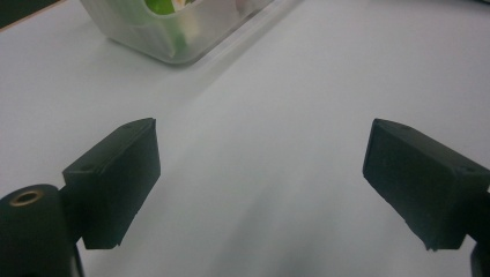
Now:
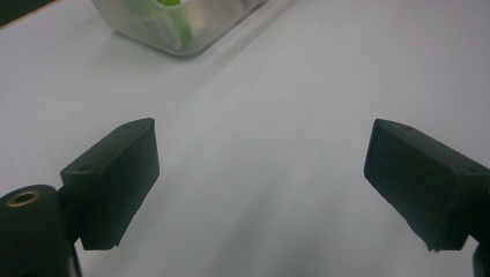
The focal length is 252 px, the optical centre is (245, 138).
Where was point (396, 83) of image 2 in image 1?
[393, 93]
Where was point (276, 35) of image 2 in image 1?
[272, 43]
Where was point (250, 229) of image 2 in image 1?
[243, 246]
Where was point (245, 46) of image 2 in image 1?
[240, 54]
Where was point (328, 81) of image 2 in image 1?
[324, 91]
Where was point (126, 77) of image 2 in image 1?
[119, 86]
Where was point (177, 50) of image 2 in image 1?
[171, 58]
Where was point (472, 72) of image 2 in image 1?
[467, 82]
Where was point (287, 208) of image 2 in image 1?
[281, 224]
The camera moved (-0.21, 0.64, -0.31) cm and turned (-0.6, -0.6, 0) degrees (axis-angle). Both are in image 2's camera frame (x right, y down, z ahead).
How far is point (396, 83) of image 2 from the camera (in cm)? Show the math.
Match in image 1: (393, 93)
Lens distortion: small
Without the rotation = (393, 93) rotated by (0.6, 0.6, 0) degrees = (397, 90)
Shift in y = 90 - 83 = 7 px, too small to triangulate
Depth by eye ≈ 19.3 cm
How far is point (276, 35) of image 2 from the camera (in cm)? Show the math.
Match in image 1: (272, 43)
Lens distortion: small
Without the rotation = (272, 43) rotated by (0.6, 0.6, 0) degrees = (275, 40)
Shift in y = 40 - 35 = 5 px, too small to triangulate
Depth by eye ≈ 24.7 cm
